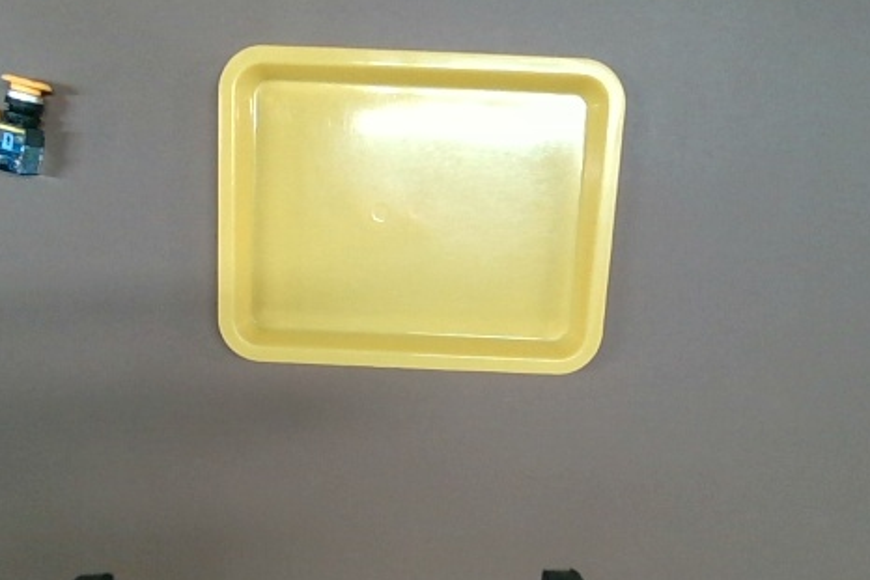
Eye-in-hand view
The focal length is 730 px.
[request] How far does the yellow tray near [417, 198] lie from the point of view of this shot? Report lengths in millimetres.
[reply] 633
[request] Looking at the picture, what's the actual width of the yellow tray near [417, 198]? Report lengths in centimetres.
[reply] 33.4
